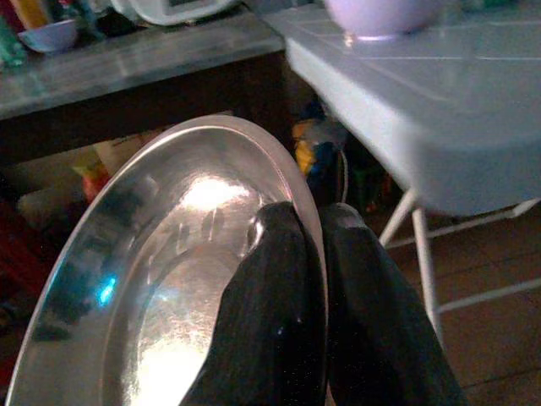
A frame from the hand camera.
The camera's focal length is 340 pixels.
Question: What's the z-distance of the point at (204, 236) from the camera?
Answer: 6.6 inches.

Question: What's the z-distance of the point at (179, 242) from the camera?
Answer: 7.0 inches.

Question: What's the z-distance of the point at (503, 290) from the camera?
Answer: 33.9 inches.

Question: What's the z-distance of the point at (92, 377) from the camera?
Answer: 6.7 inches.

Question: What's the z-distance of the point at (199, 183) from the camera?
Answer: 6.7 inches.

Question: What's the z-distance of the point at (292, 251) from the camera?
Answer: 2.7 inches.

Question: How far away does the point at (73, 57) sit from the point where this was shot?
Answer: 32.2 inches.

